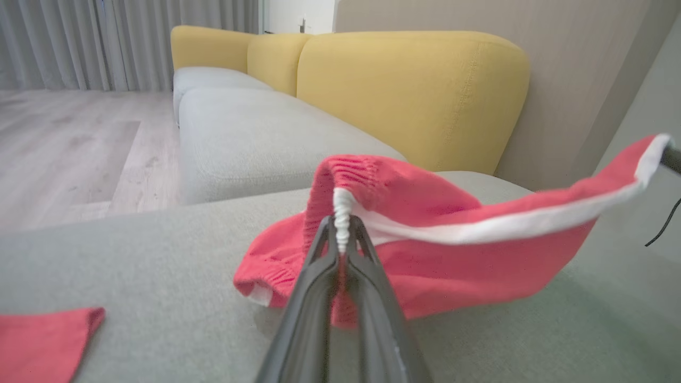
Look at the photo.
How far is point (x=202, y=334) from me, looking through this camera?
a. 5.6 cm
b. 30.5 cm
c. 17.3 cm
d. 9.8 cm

c

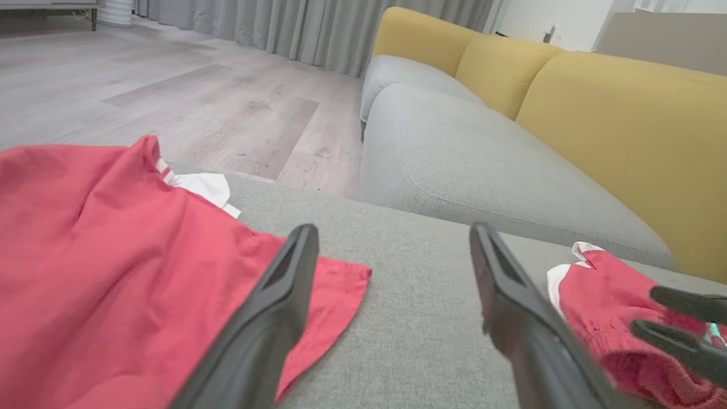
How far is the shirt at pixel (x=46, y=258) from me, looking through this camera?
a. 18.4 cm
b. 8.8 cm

a

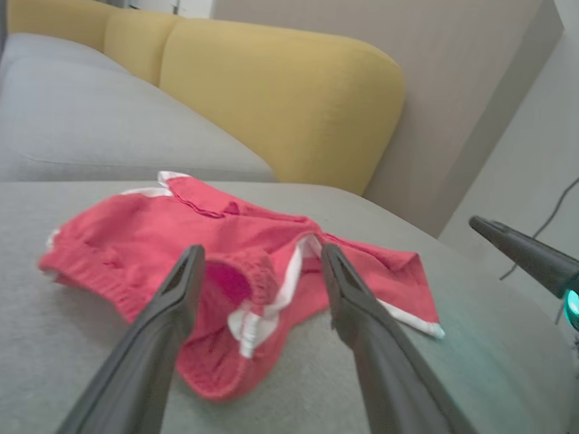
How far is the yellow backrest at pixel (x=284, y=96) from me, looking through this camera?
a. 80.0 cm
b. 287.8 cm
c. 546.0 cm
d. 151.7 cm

a

